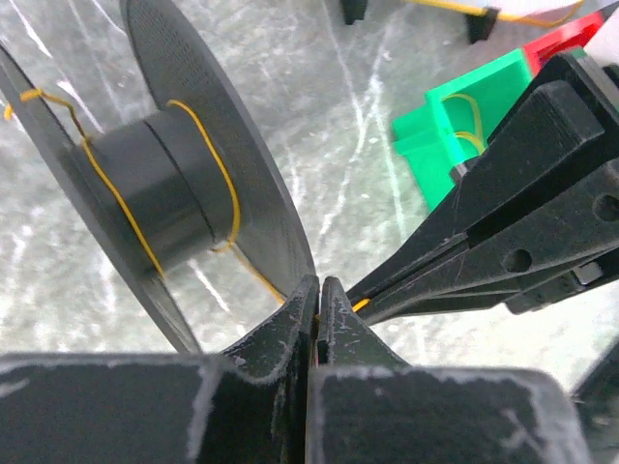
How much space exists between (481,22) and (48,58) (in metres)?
0.393

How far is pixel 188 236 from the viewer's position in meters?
0.215

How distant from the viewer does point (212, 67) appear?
16.2cm

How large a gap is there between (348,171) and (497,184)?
257 mm

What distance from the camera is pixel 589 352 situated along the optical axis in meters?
0.498

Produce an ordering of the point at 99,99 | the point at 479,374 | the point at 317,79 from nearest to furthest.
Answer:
the point at 479,374 → the point at 99,99 → the point at 317,79

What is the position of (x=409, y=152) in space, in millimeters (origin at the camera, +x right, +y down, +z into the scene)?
(96, -76, 392)

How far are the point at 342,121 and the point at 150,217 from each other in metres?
0.236

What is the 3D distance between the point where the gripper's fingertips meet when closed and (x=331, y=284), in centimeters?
2.1

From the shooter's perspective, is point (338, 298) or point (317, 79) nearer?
point (338, 298)

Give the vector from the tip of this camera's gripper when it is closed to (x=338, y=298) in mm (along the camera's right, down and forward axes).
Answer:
(3, 0, -34)

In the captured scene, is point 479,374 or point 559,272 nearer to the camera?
point 479,374

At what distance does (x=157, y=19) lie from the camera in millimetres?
183

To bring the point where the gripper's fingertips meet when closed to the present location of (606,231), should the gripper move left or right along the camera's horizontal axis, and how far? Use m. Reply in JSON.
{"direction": "right", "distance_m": 0.081}

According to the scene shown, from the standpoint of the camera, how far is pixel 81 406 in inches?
1.30

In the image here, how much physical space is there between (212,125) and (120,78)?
0.180m

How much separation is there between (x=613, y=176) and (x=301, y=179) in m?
0.283

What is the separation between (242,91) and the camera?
357 millimetres

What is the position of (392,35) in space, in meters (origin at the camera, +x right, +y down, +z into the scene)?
(0.082, -0.194, 0.407)

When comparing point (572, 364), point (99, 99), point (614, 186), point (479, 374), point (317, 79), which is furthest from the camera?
point (572, 364)

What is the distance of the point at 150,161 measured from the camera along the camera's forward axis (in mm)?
200

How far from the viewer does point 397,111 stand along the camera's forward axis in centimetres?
40.8

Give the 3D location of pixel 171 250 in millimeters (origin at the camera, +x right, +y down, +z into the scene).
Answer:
(-68, 9, 214)

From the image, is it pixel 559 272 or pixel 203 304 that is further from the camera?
pixel 203 304

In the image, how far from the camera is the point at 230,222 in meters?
0.226

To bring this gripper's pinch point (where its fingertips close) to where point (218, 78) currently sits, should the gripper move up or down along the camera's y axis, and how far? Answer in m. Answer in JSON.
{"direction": "up", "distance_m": 0.077}

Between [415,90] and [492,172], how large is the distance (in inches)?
12.07
